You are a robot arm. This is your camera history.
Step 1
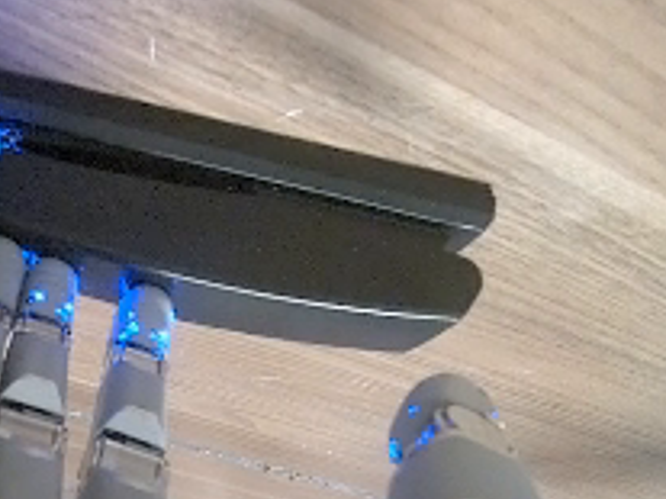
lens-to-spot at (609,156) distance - 16.4 centimeters.
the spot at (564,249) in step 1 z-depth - 19.0 centimeters.
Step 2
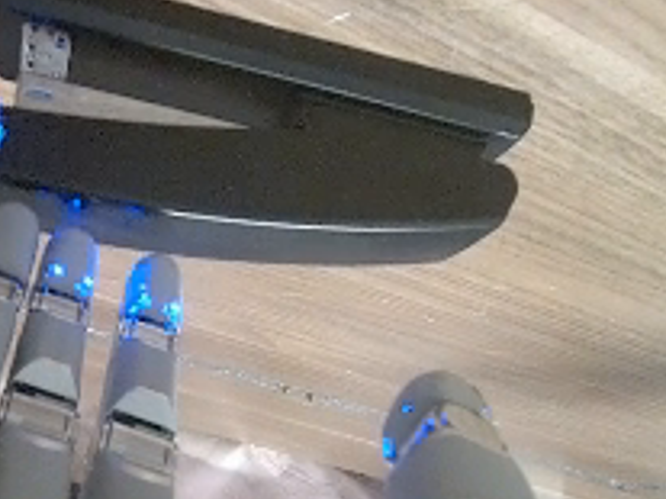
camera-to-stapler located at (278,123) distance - 21.2 centimeters.
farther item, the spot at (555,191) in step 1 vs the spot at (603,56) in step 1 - The spot at (555,191) in step 1.
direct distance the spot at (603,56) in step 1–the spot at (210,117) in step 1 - 6.3 centimeters.
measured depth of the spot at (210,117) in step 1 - 14.2 centimeters.
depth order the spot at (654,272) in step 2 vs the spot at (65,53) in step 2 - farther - The spot at (654,272) in step 2.
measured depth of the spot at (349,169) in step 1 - 14.9 centimeters.
